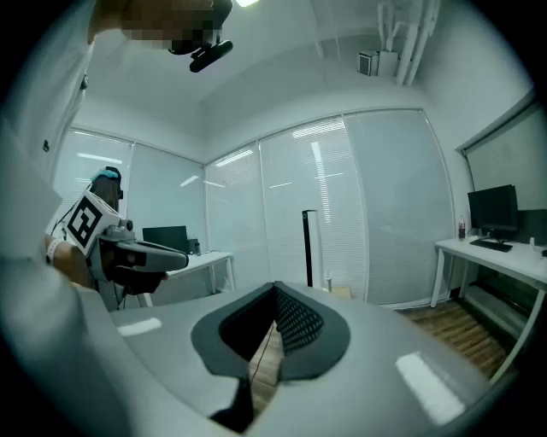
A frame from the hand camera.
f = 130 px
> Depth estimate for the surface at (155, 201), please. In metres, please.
1.35
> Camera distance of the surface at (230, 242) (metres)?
1.89
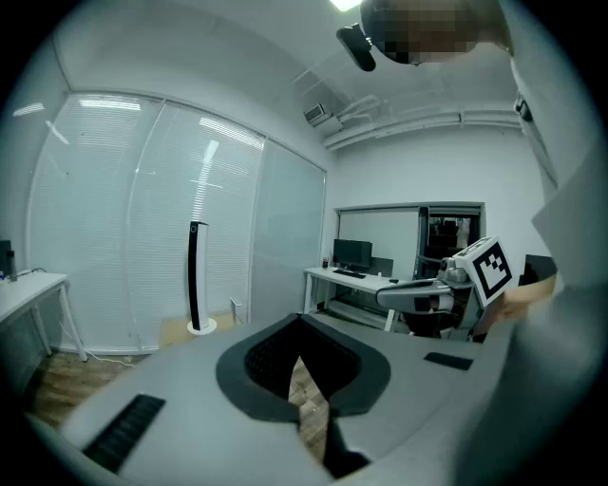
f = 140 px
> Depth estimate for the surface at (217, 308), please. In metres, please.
1.22
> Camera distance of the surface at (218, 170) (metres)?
1.17
